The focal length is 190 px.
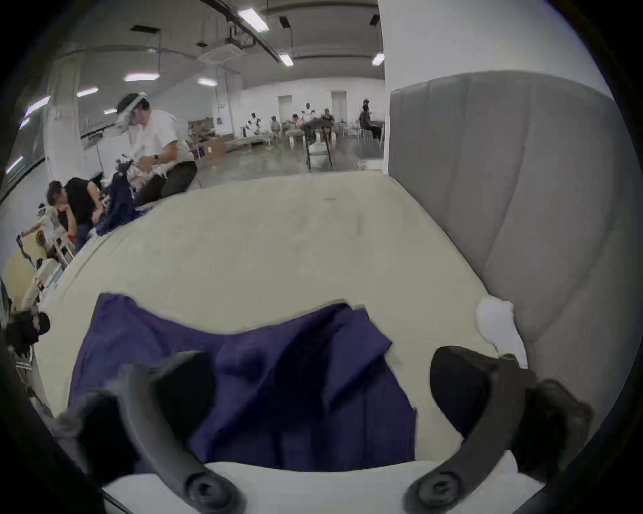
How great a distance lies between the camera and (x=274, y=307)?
0.864 ft

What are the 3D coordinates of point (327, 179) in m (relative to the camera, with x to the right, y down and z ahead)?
(0.022, -0.303, 0.702)

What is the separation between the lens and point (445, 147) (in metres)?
0.32

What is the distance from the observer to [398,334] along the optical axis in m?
0.22

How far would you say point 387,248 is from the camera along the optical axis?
35.4 cm

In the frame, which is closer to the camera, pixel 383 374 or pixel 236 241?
pixel 383 374

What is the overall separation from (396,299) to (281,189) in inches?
21.50

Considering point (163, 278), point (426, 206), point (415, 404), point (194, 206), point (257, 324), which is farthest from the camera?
point (194, 206)

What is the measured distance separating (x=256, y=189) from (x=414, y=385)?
28.82 inches

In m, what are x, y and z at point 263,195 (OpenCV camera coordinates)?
(-0.198, -0.212, 0.607)

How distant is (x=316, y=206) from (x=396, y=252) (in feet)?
0.85

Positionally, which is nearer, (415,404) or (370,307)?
(415,404)

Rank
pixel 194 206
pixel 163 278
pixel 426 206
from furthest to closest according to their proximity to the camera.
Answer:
pixel 194 206
pixel 426 206
pixel 163 278

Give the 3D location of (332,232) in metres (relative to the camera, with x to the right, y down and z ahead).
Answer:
(0.022, -0.054, 0.405)

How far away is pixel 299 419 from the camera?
142 mm

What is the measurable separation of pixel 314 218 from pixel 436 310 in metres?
0.33

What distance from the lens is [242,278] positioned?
310 millimetres

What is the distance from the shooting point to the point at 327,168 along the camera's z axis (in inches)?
106.33

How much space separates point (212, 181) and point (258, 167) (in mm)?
904

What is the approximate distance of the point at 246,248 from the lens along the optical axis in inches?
14.75

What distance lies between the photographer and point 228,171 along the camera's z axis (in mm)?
3358

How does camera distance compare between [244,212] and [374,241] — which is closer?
[374,241]

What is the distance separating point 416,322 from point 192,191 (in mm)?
1074
